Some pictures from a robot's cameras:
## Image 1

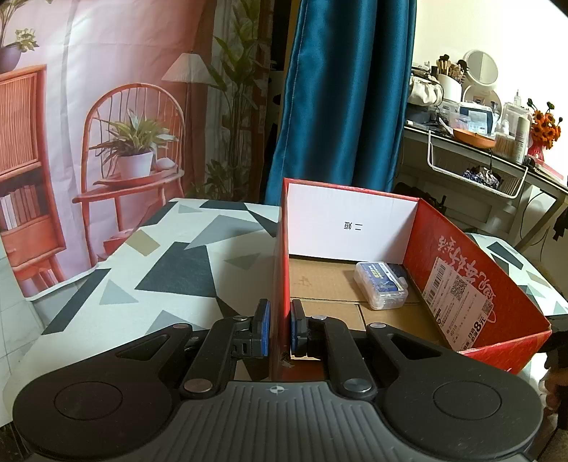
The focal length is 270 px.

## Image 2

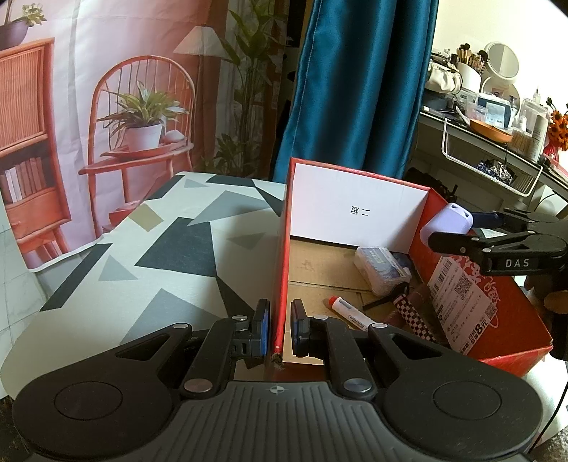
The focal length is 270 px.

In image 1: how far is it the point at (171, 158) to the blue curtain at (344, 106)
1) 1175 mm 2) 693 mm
2) 693 mm
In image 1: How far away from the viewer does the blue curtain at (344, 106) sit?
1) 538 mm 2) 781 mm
1) 538 mm
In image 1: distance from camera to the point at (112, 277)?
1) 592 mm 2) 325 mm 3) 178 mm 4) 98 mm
2) 325 mm
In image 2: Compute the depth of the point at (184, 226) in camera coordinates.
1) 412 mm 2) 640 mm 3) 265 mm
1) 412 mm
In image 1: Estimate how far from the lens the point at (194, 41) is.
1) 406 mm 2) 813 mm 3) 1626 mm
2) 813 mm
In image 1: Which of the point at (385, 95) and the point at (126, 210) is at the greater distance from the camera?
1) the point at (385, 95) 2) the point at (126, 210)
2) the point at (126, 210)
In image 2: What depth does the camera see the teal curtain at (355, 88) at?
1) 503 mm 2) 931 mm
1) 503 mm
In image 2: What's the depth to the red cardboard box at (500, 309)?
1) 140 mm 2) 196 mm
2) 196 mm
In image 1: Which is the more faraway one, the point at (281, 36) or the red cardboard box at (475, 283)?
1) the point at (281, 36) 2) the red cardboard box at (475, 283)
1) the point at (281, 36)
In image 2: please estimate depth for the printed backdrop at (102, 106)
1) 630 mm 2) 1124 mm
1) 630 mm
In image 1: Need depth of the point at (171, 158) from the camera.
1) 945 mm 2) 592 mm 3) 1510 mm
1) 945 mm
